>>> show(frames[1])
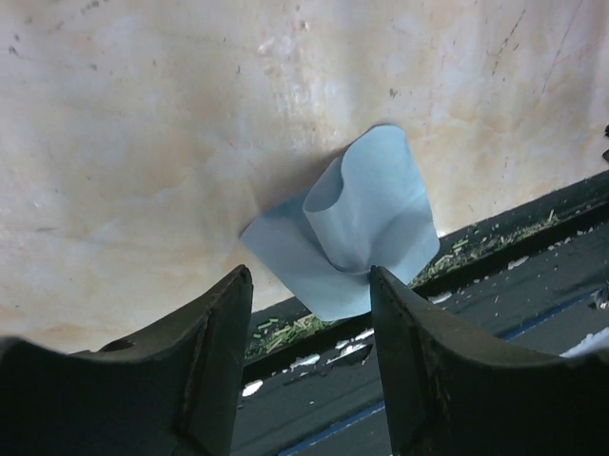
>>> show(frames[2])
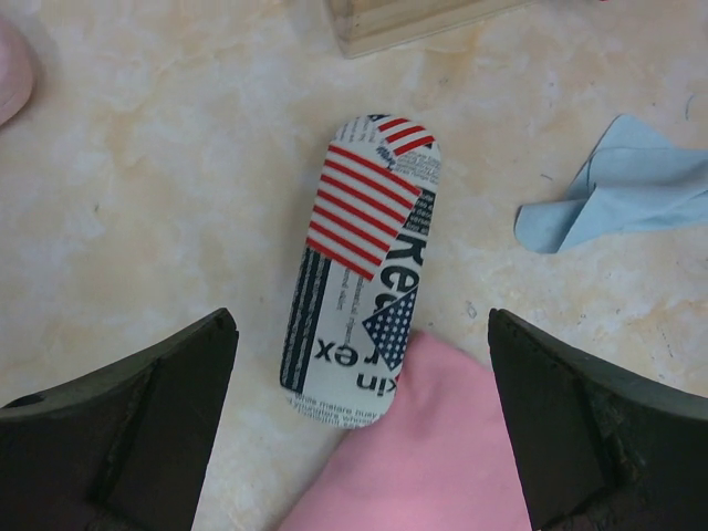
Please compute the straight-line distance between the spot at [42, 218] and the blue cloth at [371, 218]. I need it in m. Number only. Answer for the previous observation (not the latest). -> 0.132
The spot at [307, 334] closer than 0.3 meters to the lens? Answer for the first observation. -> Yes.
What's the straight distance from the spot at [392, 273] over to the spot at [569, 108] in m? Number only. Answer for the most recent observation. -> 0.155
